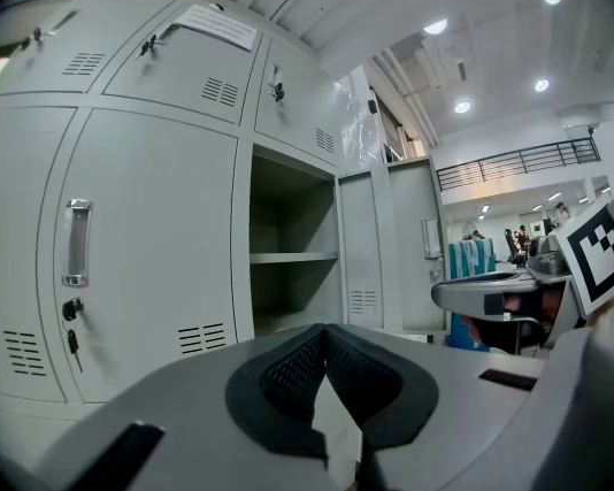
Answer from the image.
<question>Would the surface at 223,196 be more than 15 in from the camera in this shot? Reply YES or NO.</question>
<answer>NO</answer>
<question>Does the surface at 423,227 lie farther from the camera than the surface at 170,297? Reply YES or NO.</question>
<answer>YES</answer>
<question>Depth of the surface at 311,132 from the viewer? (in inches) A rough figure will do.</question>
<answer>16</answer>
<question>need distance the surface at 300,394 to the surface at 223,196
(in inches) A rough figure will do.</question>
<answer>11</answer>
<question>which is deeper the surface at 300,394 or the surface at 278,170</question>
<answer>surface at 278,170</answer>
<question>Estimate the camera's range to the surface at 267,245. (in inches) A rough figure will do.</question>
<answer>29</answer>
